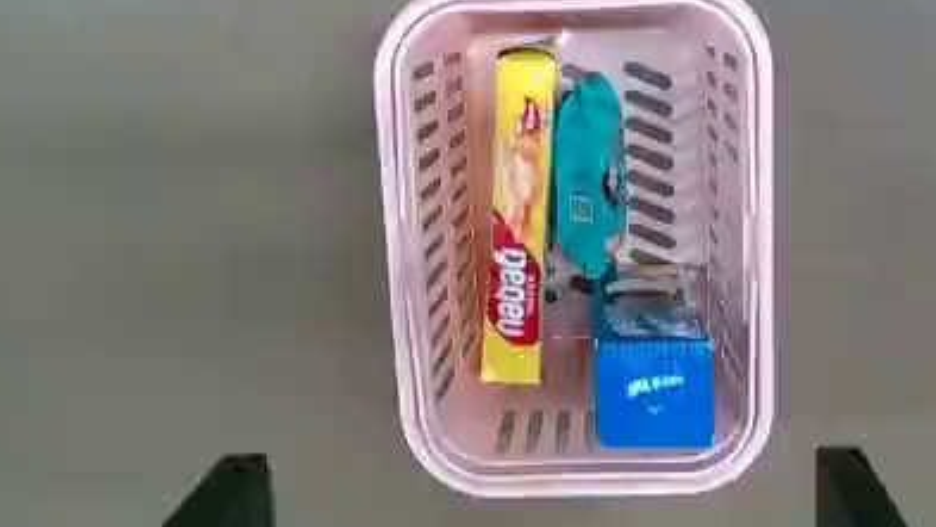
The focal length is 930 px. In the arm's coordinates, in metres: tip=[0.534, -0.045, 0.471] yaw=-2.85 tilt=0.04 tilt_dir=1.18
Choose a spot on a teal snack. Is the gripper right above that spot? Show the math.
Teal snack: pixel (587, 134)
Going straight down, the gripper lands at: (610, 119)
Gap right in the image ≈ -0.014 m
Gap up in the image ≈ -0.008 m
Image right, in the arm's axes = (cos(yaw), sin(yaw)) = (cos(-2.85), sin(-2.85)) = (-0.958, -0.287)
Image up, in the arm's axes = (-sin(yaw), cos(yaw)) = (0.287, -0.958)
Move = gap right · image right + gap up · image up = -0.014 · (-0.958, -0.287) + (-0.008) · (0.287, -0.958) = (0.011, 0.012) m
Target = tip + move = (0.534, -0.045) + (0.011, 0.012) = (0.545, -0.033) m
Length of the move = √(0.011² + 0.012²) = 0.016 m
Lined up (within 0.02 m)? 0.016 < 0.02, so yes
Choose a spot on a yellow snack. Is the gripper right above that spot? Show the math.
Yellow snack: pixel (522, 70)
Going straight down, the gripper lands at: (610, 119)
Gap right in the image ≈ -0.047 m
Gap up in the image ≈ 0.035 m
Image right, in the arm's axes = (cos(yaw), sin(yaw)) = (cos(-2.85), sin(-2.85)) = (-0.958, -0.287)
Image up, in the arm's axes = (-sin(yaw), cos(yaw)) = (0.287, -0.958)
Move = gap right · image right + gap up · image up = -0.047 · (-0.958, -0.287) + 0.035 · (0.287, -0.958) = (0.055, -0.020) m
Target = tip + move = (0.534, -0.045) + (0.055, -0.020) = (0.589, -0.065) m
Length of the move = √(0.055² + (-0.020)²) = 0.059 m
Lined up (within 0.02 m)? 0.059 ≥ 0.02, so no
